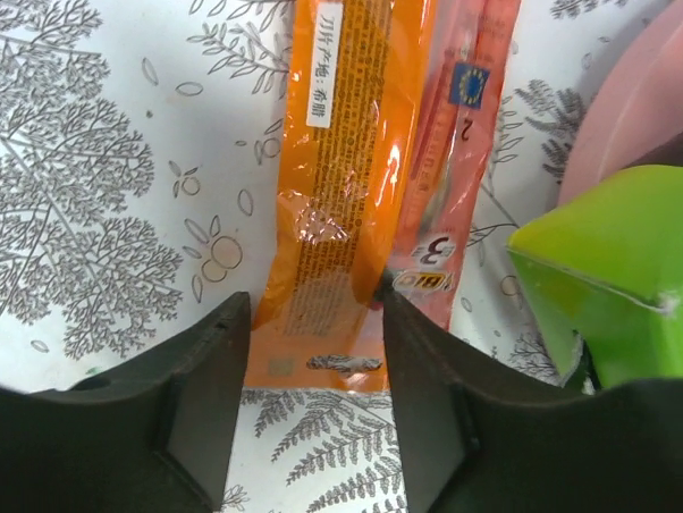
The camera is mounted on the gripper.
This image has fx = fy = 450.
<question>Would you say the pink board seen at (635, 110) is less than 7 cm from the gripper's fingertips?</question>
<answer>no</answer>
<question>depth from camera for the orange packet seen at (363, 22)
No need to be exact.</question>
<answer>12 cm</answer>
<question>Is the orange packet seen at (363, 22) on the left or right of the gripper as seen in the photo?</question>
<answer>right</answer>
